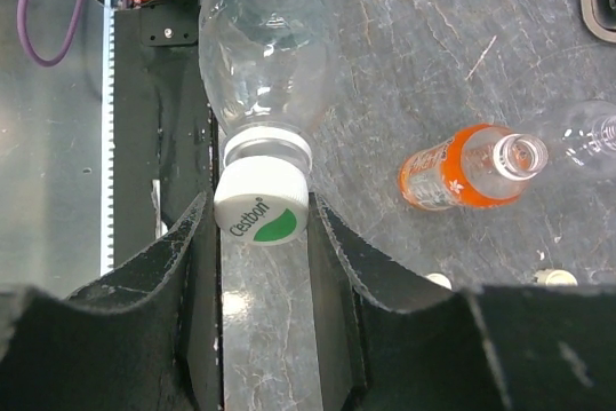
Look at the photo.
Which is the closer one to the gripper tips, the orange bottle at (484, 166) or the white bottle cap at (261, 200)?
the white bottle cap
